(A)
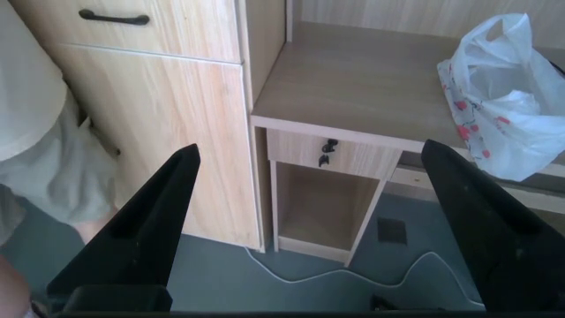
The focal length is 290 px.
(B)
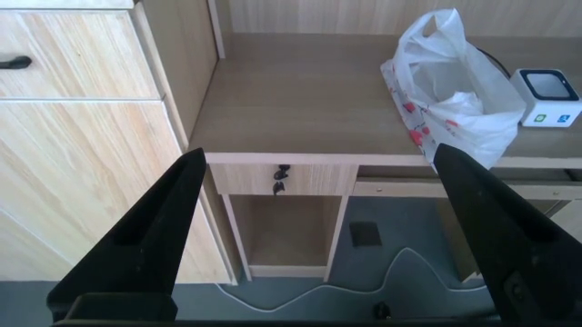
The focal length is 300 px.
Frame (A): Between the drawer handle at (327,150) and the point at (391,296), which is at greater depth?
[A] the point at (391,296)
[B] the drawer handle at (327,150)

[A]

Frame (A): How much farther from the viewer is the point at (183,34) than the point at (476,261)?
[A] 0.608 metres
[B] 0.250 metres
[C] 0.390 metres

[C]

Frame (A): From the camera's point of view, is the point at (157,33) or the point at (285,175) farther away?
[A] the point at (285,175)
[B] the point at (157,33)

[A]

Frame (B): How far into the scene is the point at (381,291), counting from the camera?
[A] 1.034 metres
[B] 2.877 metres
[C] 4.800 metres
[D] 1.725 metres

[A]

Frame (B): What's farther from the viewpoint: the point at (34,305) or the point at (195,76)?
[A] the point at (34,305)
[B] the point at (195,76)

[A]

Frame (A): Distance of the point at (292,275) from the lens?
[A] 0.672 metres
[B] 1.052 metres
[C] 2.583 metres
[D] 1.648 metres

[B]

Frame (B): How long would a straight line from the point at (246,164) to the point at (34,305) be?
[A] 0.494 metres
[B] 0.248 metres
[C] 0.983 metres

[C]

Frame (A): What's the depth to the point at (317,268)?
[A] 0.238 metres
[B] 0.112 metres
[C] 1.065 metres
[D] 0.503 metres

[C]

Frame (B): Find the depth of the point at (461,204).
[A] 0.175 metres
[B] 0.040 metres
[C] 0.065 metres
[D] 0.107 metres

[D]

